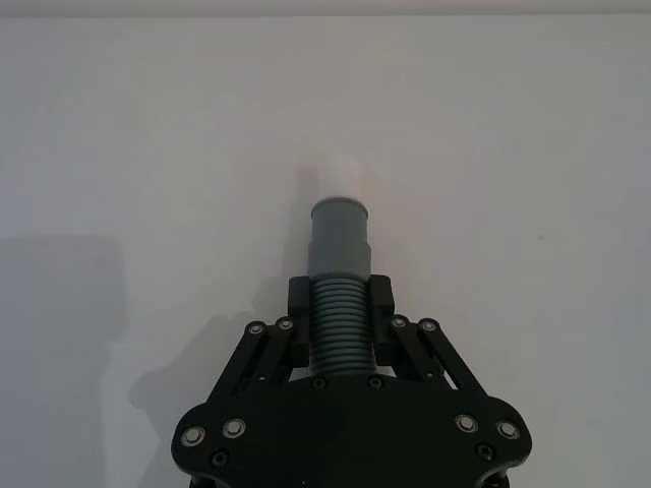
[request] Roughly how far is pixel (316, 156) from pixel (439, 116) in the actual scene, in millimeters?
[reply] 76
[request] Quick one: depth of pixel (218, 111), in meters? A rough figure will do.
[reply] 0.21
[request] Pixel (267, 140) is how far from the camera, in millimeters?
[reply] 206
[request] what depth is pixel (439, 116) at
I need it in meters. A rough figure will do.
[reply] 0.22
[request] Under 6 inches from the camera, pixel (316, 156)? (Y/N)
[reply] N
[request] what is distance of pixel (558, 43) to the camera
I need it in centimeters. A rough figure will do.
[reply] 28
